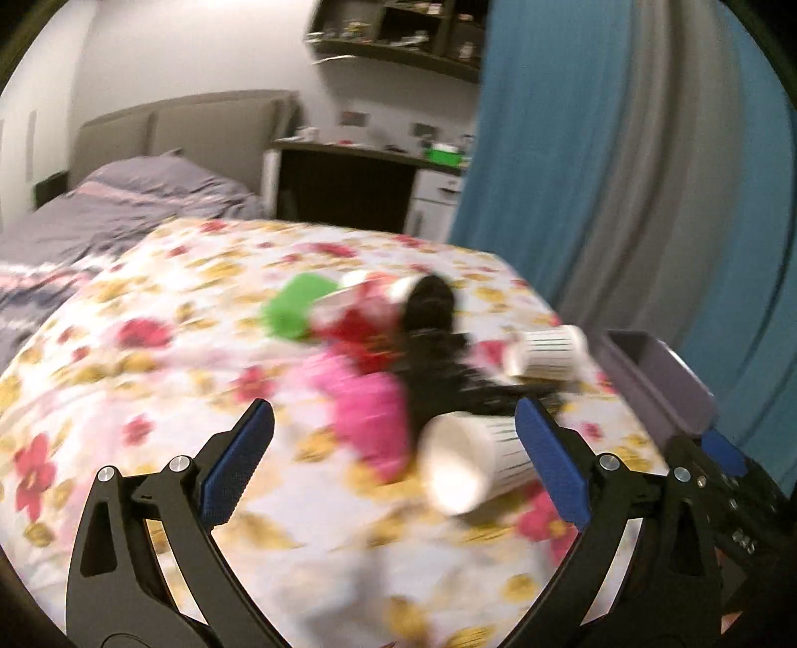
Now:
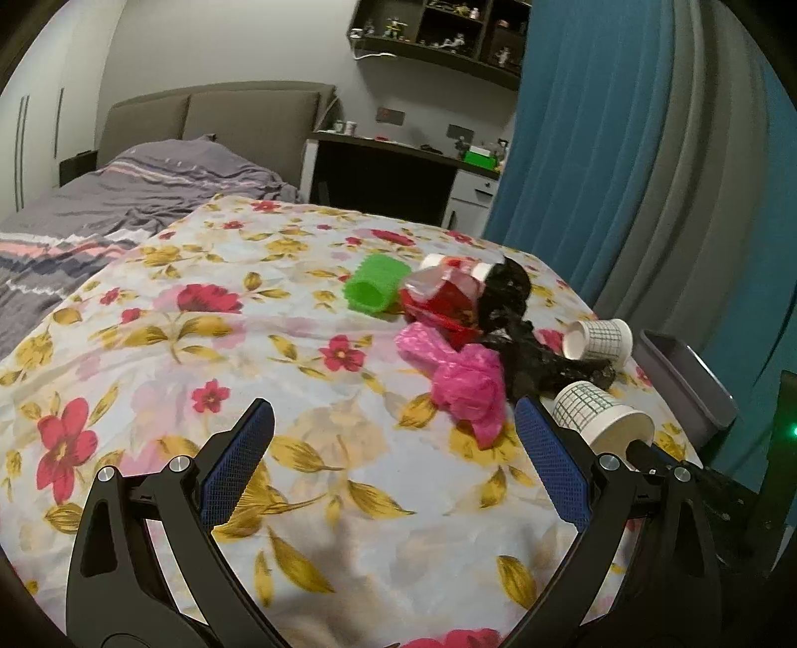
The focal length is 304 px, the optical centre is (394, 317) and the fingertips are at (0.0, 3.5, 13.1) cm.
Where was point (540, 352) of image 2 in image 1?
[457, 377]
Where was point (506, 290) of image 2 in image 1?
[427, 307]
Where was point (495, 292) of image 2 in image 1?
[418, 310]
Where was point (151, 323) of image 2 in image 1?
[96, 361]
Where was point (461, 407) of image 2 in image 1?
[359, 441]
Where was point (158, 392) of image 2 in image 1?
[99, 425]
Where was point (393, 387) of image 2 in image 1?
[297, 419]
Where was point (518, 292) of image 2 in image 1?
[441, 308]
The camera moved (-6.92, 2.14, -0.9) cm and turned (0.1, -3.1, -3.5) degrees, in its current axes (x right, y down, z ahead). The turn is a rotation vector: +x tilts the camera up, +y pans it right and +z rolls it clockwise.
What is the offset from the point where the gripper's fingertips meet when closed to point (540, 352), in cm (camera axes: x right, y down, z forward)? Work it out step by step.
In image 1: (457, 377)
Lens distortion: too large to triangulate
Depth by eye ≈ 25.2 cm
Right of the camera ≈ 13.3 cm
Down from the camera ≈ 3.2 cm
From the fingertips = (right, down, depth) − fingertips = (13.3, 3.2, 25.2) − (0.0, 3.5, 13.1) = (13.3, -0.3, 12.1) cm
Is that point where the fingertips would close? no
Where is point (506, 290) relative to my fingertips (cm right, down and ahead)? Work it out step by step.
In image 1: (427, 307)
Lens distortion: too large to triangulate
Depth by eye ≈ 30.9 cm
Right of the camera ≈ 12.0 cm
Down from the camera ≈ -2.9 cm
From the fingertips = (right, down, depth) − fingertips = (12.0, -2.9, 30.9) − (0.0, 3.5, 13.1) = (12.0, -6.4, 17.8) cm
Is that point where the fingertips would close? no
